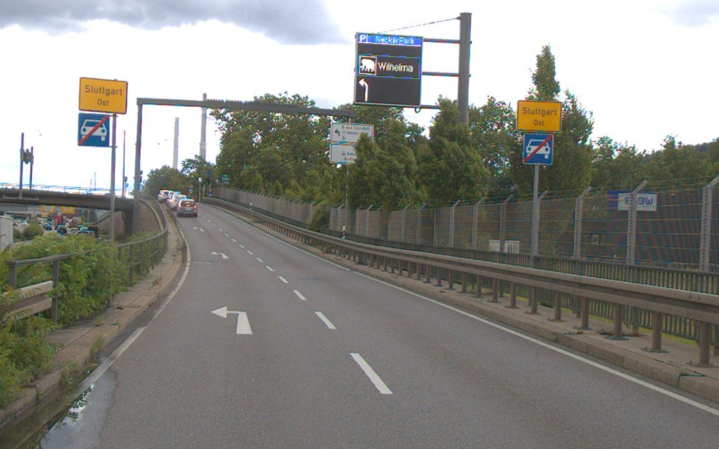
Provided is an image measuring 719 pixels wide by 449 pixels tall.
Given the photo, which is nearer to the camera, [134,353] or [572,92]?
[134,353]

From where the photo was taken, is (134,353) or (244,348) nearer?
(134,353)

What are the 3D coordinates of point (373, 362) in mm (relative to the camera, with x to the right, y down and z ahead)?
(171, 1598, 11692)

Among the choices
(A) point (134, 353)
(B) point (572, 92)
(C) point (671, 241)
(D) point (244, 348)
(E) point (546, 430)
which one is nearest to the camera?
(E) point (546, 430)

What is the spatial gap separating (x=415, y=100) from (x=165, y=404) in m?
26.6

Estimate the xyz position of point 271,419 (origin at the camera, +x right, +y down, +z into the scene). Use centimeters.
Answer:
(-74, 156, 797)

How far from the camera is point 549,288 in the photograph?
16857 millimetres

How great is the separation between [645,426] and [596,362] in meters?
4.08

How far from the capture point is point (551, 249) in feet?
74.4

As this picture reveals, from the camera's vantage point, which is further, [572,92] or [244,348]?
[572,92]

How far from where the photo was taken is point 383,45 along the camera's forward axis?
1342 inches

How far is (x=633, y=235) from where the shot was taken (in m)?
16.0

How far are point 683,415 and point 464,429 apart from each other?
2.35 metres

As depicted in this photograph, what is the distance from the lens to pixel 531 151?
65.1ft

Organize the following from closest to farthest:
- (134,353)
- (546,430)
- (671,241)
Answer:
(546,430), (134,353), (671,241)

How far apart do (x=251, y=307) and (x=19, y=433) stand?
1132 centimetres

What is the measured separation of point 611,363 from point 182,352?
545 centimetres

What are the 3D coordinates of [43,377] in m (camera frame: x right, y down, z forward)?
(-2.97, 1.37, 8.81)

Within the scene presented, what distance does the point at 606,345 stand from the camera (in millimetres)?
13191

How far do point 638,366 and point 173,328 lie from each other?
714 centimetres

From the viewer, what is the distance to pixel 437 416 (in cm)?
838

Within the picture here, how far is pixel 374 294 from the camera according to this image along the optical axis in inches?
926

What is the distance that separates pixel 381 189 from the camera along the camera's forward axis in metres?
37.7
